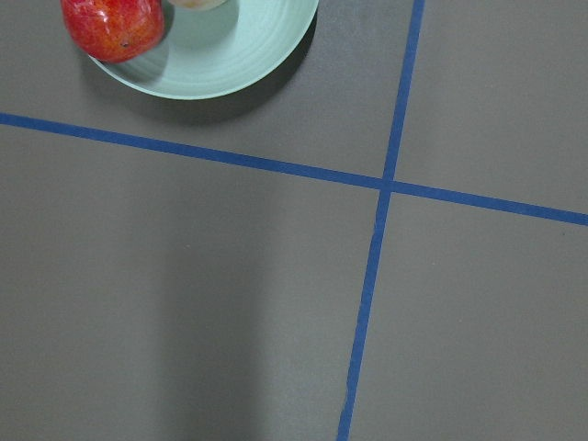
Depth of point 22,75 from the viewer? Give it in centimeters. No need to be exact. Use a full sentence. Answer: Along the camera's viewing axis, point 22,75 is 39 centimeters out.
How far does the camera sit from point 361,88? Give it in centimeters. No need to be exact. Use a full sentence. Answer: Point 361,88 lies at roughly 40 centimeters from the camera.
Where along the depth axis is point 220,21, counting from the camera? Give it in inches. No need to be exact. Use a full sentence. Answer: Point 220,21 is at a depth of 15 inches.
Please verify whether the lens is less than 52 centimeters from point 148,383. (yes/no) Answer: Yes.
